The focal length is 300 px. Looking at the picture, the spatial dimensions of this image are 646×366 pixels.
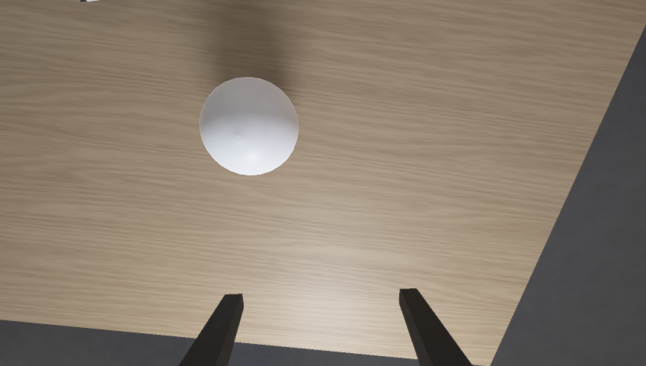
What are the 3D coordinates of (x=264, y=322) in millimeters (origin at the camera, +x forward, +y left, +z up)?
(349, 67, -160)

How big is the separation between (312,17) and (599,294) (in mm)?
1650

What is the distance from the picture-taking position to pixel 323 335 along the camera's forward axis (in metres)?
0.356

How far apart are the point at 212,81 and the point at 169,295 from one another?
0.778 feet

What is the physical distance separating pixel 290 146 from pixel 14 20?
240 mm

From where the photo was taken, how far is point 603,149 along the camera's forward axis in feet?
3.388

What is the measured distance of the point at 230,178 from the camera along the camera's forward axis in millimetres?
285

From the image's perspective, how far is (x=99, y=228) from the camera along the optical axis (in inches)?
12.00

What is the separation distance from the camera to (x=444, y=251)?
31.3 centimetres

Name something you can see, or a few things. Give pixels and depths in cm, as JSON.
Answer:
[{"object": "ball", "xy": [248, 126], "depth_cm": 19.5}]

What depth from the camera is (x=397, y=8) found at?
23.3 cm

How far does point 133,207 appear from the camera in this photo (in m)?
0.296

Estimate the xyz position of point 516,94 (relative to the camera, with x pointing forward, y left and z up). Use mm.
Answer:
(256, -164, 75)

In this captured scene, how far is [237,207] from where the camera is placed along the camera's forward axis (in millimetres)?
296

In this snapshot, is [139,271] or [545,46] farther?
[139,271]

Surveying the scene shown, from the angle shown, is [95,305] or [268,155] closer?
[268,155]

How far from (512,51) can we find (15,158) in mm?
443

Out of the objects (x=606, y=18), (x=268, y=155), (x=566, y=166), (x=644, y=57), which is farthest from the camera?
(x=644, y=57)
